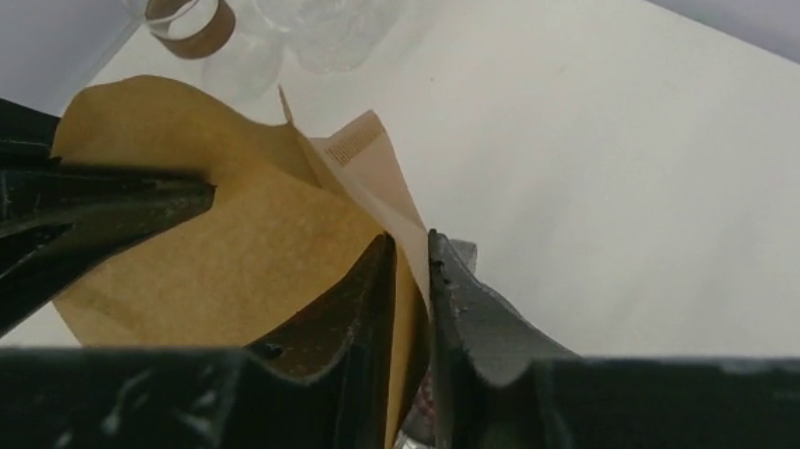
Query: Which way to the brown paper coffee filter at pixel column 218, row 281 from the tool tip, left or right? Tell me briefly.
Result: Left.
